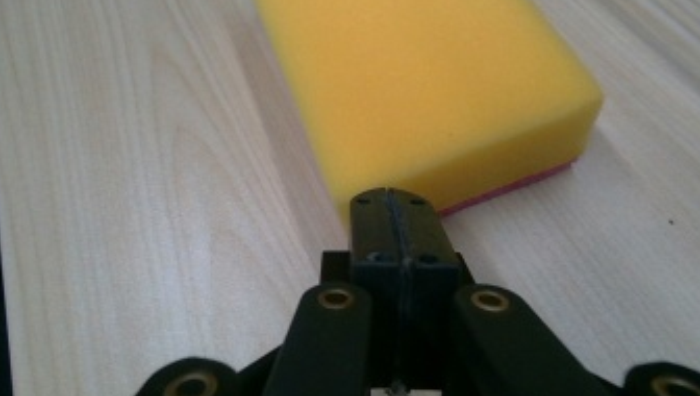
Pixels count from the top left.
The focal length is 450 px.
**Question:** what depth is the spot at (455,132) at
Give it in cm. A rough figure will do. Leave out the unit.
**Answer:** 11

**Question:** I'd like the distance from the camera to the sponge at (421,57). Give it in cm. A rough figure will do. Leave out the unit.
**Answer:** 12

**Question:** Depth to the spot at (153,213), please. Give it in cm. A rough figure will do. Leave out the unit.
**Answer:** 14

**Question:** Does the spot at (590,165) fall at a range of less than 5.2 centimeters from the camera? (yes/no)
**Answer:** no

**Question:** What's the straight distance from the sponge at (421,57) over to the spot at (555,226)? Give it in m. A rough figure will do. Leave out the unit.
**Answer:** 0.06

